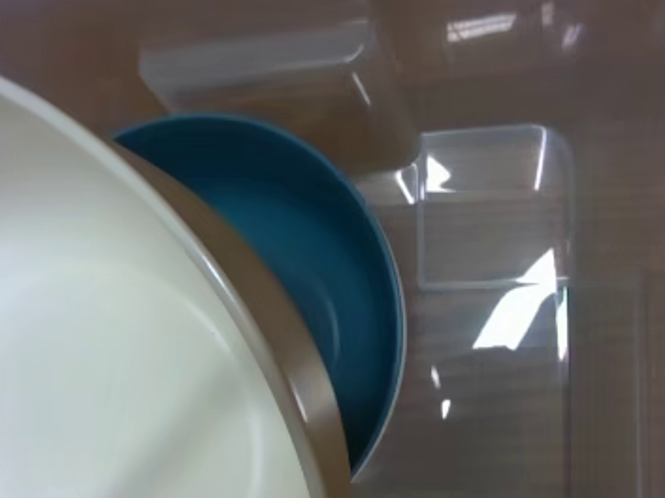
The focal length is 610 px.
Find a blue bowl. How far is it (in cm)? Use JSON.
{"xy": [270, 185], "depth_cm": 25.2}
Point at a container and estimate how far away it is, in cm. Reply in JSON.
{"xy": [520, 123], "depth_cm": 28.6}
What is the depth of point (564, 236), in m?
0.278
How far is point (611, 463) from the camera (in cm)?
26.9
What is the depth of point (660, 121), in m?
0.273
